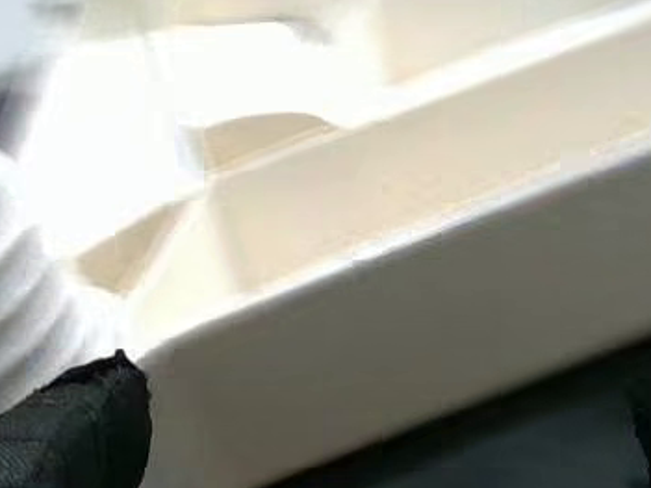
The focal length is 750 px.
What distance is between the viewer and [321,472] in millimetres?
129

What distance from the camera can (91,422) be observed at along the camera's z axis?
8.1 centimetres

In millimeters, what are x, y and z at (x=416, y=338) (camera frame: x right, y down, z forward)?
(14, 14, 113)

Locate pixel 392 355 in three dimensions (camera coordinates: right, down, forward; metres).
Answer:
(0.010, 0.017, 0.114)

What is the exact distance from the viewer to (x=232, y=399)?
0.109m

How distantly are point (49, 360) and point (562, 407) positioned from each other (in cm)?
8.5

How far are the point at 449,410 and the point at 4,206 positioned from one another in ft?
0.260

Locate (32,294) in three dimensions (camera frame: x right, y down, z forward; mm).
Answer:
(-38, 7, 97)

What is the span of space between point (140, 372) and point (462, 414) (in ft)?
0.214

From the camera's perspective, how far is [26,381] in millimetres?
97

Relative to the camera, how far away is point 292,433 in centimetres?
11.7

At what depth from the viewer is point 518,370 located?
0.123 m

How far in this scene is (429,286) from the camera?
4.24 inches

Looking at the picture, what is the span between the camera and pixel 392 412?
0.396ft

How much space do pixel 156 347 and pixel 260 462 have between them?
31 millimetres

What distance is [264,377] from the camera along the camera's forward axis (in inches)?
4.29

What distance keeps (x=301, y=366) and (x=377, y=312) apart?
0.014m
